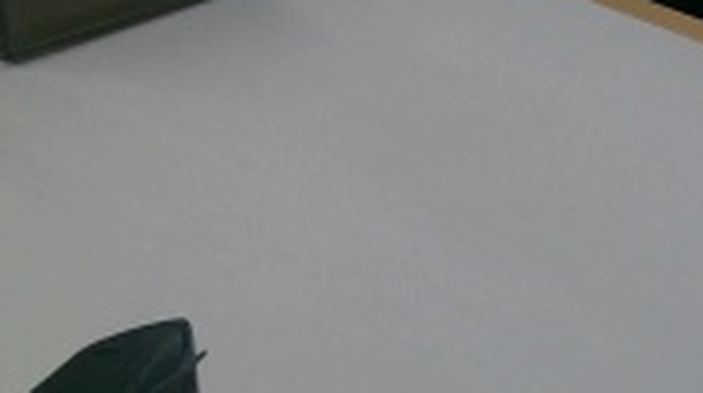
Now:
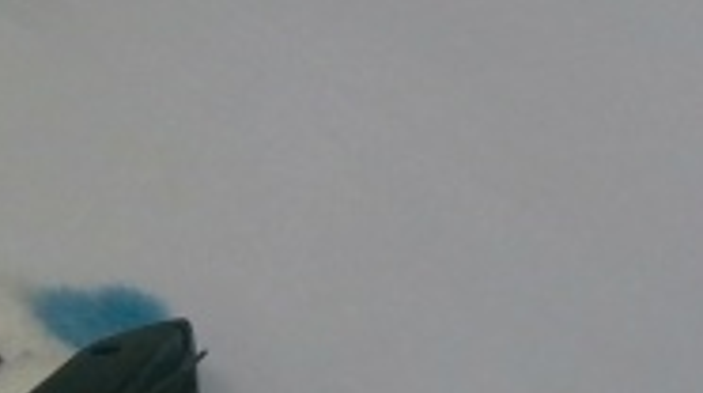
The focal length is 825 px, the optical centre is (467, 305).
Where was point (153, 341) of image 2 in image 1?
on the gripper
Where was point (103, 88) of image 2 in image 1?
[78, 237]
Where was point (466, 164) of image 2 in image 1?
[410, 276]
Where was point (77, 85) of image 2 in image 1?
[54, 236]
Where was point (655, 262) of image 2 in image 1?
[587, 352]
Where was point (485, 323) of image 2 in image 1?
out of view
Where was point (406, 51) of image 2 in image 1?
[354, 174]
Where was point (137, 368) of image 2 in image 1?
on the gripper
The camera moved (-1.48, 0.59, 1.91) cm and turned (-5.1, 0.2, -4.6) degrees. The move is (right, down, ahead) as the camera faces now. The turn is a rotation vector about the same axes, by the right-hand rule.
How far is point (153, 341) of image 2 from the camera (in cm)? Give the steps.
Same point in image 1: it moves with the camera, so can't triangulate
Depth by eye ≈ 8.6 cm
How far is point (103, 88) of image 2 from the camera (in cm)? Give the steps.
Same point in image 1: (78, 237)
Lens distortion: small
With the camera's turn undone = (78, 237) rotated by (5.1, -0.2, 4.6) degrees = (79, 130)
Shift in y = 130 − 88 = 42 px
Pixels from centre = 130 − 305 = -175 px
Depth = (focal length × move down − pixels from centre × move ahead) ÷ shift = (825 × 0.59 − (-175) × 1.91) ÷ 42 = (486.75 − (-334.25)) ÷ 42 = 821 ÷ 42 = 19.5 cm
